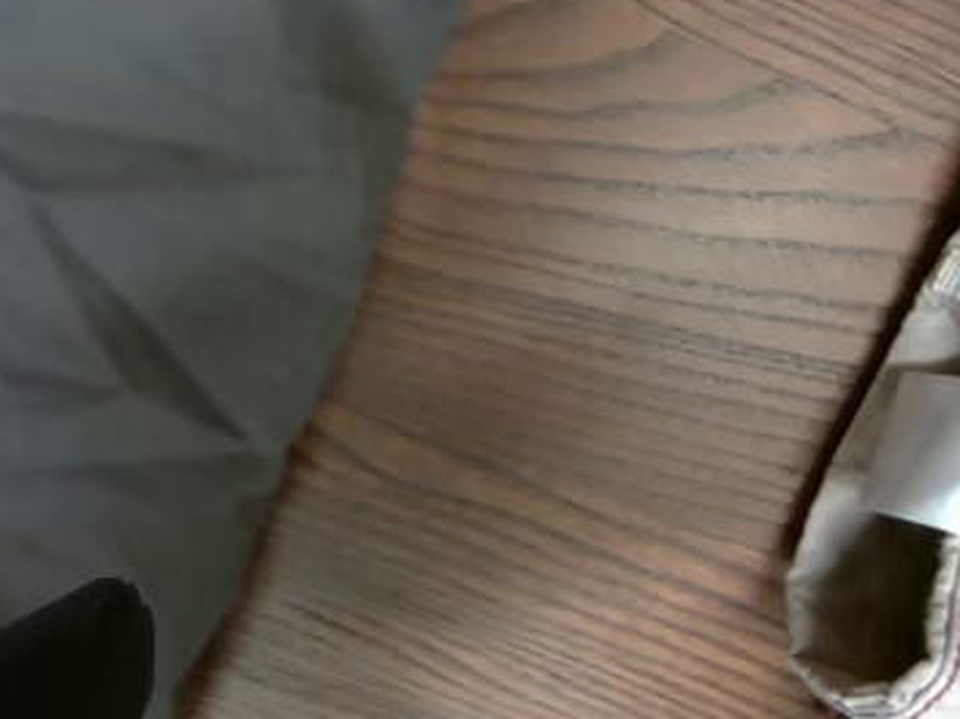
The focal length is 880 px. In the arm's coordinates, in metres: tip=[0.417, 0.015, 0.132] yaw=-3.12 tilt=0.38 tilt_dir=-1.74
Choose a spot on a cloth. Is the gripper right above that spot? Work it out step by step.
Cloth: pixel (74, 36)
Spot straight below the gripper: (533, 401)
Gap right in the picture ~ -0.095 m
Gap up in the picture ~ 0.082 m
Picture right, in the arm's axes = (cos(yaw), sin(yaw)) = (cos(-3.12), sin(-3.12)) = (-1.000, -0.022)
Picture up, in the arm's axes = (-sin(yaw), cos(yaw)) = (0.022, -1.000)
Move = gap right * picture right + gap up * picture up = -0.095 * (-1.000, -0.022) + 0.082 * (0.022, -1.000) = (0.097, -0.080) m
Target = tip + move = (0.417, 0.015) + (0.097, -0.080) = (0.514, -0.065) m
Length of the move = sqrt(0.097**2 + (-0.080)**2) = 0.126 m
Lined up (within 0.02 m)? 0.126 >= 0.02, so no
